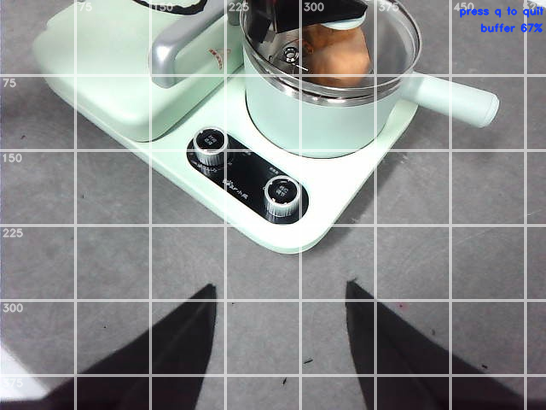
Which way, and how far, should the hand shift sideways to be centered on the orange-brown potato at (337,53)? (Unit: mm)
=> right by 50 mm
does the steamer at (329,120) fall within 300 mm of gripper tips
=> yes
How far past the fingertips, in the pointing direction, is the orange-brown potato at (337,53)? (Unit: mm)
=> 259 mm
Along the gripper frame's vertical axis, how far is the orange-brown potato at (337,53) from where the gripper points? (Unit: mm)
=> up by 73 mm
